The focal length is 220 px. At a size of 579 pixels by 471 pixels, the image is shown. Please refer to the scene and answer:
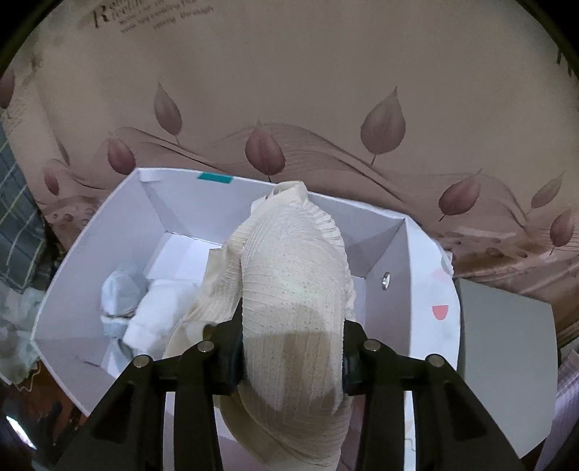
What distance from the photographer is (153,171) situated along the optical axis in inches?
8.19

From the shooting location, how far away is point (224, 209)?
9.17 inches

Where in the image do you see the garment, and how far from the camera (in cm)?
[293,308], 8.4 cm

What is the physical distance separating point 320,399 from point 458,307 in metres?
0.328

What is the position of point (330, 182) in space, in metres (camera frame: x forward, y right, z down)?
(0.323, 0.063, -0.096)

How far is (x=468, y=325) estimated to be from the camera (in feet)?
0.873

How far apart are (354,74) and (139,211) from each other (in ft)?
0.958

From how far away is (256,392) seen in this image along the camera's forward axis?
0.238 ft

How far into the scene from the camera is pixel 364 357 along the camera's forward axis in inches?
2.97

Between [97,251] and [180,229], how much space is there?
0.414 ft

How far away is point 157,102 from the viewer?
0.769ft

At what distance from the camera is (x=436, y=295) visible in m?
0.260

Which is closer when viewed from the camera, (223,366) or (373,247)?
(223,366)

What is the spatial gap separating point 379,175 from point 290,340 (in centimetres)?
28.1

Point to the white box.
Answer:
[83,254]

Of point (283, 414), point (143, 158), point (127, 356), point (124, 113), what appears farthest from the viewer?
point (143, 158)

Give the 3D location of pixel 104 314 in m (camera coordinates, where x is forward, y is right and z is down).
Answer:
(0.175, -0.202, 0.074)

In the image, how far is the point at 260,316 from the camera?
0.085 meters

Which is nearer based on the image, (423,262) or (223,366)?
(223,366)
